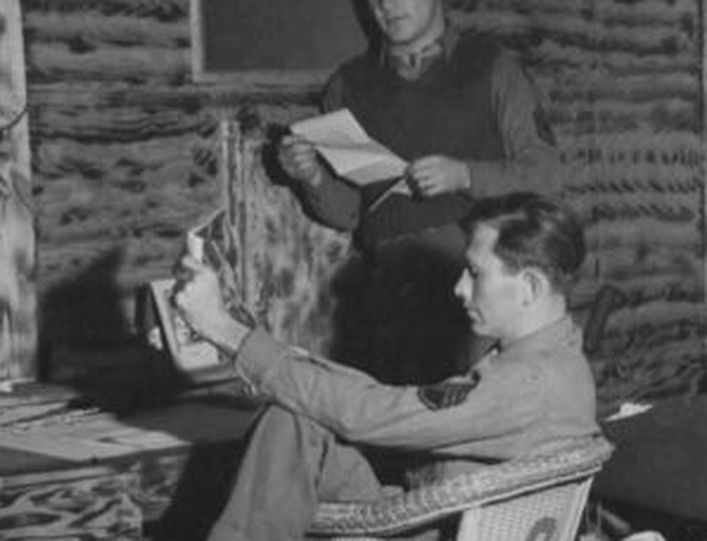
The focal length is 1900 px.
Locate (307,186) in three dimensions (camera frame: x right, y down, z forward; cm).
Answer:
(-17, -31, 697)

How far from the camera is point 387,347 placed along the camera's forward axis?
714 cm

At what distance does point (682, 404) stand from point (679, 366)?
79 centimetres

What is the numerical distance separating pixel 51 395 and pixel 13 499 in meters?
1.25

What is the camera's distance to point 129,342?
22.1ft

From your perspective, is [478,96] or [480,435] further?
[478,96]

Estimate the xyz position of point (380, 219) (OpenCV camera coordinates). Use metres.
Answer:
(0.10, -0.18, 6.83)

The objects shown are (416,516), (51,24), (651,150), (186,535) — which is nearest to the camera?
(416,516)

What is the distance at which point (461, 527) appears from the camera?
436 cm

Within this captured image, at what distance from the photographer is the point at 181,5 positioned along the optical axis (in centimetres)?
693

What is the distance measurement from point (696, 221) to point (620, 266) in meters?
0.53

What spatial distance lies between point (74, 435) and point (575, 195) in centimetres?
333

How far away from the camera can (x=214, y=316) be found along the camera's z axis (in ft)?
15.3

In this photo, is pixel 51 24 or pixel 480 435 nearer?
pixel 480 435

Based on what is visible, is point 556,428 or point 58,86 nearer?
point 556,428

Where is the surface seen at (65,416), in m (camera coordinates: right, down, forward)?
(-0.86, 0.44, 5.77)

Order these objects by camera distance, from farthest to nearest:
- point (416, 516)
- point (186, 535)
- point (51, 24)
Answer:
point (51, 24), point (186, 535), point (416, 516)

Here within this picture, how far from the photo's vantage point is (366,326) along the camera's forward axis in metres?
7.17

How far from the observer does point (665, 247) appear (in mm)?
8550

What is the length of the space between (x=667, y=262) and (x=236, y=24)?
99.3 inches

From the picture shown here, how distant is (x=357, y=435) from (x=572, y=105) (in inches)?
156

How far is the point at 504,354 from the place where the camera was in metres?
4.70

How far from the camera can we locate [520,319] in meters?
4.70
